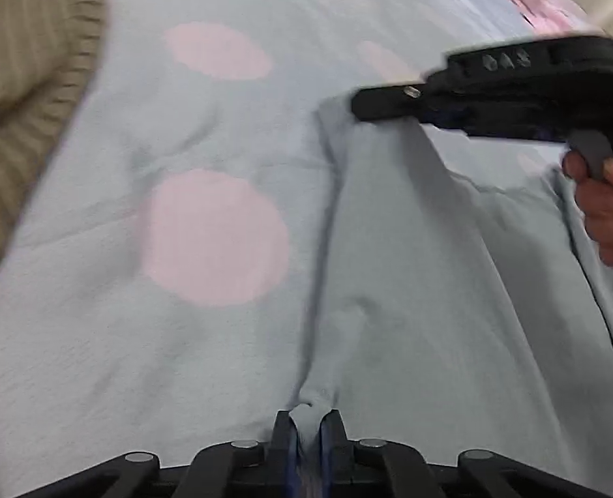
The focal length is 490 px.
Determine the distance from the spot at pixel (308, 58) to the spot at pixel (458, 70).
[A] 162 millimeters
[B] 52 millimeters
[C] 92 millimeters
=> A
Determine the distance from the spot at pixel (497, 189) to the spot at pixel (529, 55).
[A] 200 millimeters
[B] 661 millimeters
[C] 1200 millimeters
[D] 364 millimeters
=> A
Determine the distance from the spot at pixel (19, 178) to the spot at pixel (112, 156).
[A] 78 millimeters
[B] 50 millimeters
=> B
